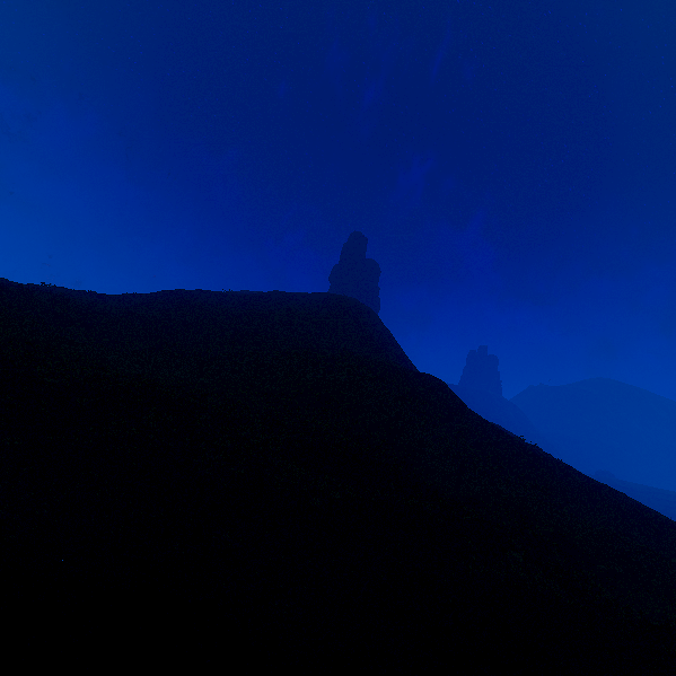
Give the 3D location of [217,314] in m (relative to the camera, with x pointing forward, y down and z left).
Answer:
(34.99, -2.33, 11.81)

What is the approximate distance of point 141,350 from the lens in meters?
24.3

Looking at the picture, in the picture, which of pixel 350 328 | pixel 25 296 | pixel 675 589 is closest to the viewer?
pixel 675 589

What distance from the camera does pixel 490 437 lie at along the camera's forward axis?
27.5 m

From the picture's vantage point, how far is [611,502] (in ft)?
82.1

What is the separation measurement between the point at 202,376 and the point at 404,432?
42.1ft

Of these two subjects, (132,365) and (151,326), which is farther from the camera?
(151,326)

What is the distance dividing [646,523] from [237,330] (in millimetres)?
31663

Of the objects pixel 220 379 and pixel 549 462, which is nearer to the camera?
pixel 220 379

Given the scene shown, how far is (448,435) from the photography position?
26.0 meters

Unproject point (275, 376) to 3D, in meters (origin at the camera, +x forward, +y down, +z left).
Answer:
(23.12, 2.45, 3.98)

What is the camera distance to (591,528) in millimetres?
19799

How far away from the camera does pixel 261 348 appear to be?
2852 cm

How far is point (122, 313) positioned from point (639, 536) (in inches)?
1503

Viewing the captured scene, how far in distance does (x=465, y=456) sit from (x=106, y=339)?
2558 cm

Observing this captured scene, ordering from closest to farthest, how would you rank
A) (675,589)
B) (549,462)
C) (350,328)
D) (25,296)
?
1. (675,589)
2. (25,296)
3. (549,462)
4. (350,328)

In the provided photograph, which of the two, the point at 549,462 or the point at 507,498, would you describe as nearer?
the point at 507,498

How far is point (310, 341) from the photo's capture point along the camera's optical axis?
3488 centimetres

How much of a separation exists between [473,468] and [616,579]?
28.7ft

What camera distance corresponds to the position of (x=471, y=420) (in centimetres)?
2837

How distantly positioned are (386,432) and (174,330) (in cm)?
1855

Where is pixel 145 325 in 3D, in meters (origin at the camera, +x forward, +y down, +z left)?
(27.90, -0.98, 15.09)

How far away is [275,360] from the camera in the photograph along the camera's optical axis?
2628cm
